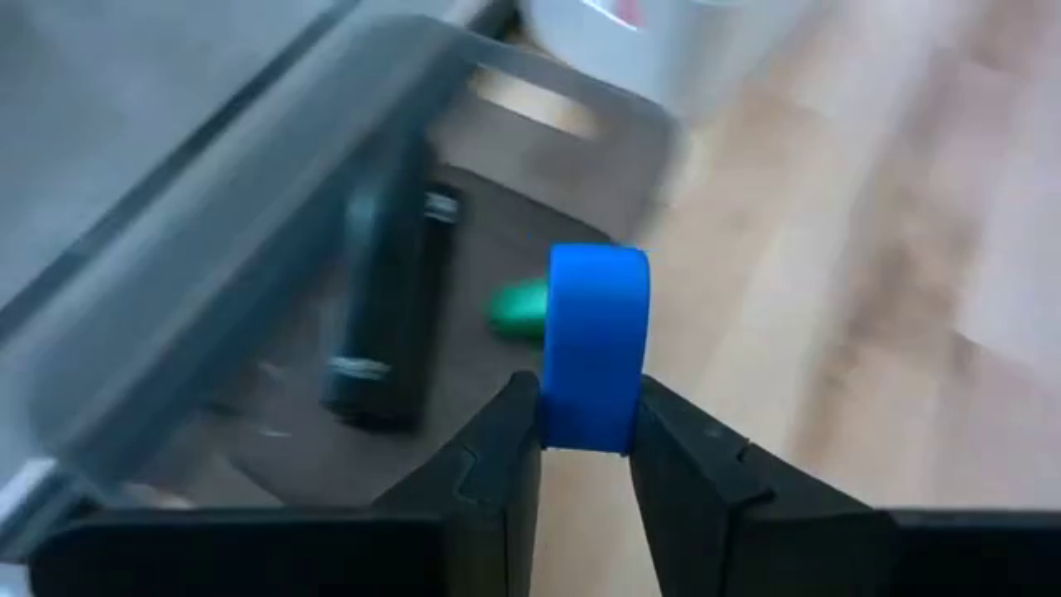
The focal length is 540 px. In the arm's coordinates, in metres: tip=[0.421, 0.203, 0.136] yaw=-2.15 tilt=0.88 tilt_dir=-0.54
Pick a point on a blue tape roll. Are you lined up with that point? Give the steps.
Blue tape roll: at (592, 345)
Spot straight below the gripper: (585, 398)
Offset right in the image: about 0.001 m
Offset up in the image: about 0.002 m
Image right, in the arm's axes = (cos(yaw), sin(yaw)) = (cos(-2.15), sin(-2.15)) = (-0.547, -0.837)
Image up, in the arm's axes = (-sin(yaw), cos(yaw)) = (0.837, -0.547)
Move = offset right * image right + offset up * image up = 0.001 * (-0.547, -0.837) + 0.002 * (0.837, -0.547) = (0.001, -0.002) m
Goal = tip + move = (0.421, 0.203) + (0.001, -0.002) = (0.422, 0.201) m
Distance to move = sqrt(0.001^2 + (-0.002)^2) = 0.002 m
Lined up (within 0.02 m)? 0.002 < 0.02, so yes
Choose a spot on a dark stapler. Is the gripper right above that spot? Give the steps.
Dark stapler: at (390, 315)
Spot straight below the gripper: (585, 398)
Offset right in the image: about -0.074 m
Offset up in the image: about 0.071 m
Image right, in the arm's axes = (cos(yaw), sin(yaw)) = (cos(-2.15), sin(-2.15)) = (-0.547, -0.837)
Image up, in the arm's axes = (-sin(yaw), cos(yaw)) = (0.837, -0.547)
Move = offset right * image right + offset up * image up = -0.074 * (-0.547, -0.837) + 0.071 * (0.837, -0.547) = (0.100, 0.023) m
Goal = tip + move = (0.421, 0.203) + (0.100, 0.023) = (0.521, 0.226) m
Distance to move = sqrt(0.100^2 + 0.023^2) = 0.103 m
Lined up (within 0.02 m)? 0.103 >= 0.02, so no
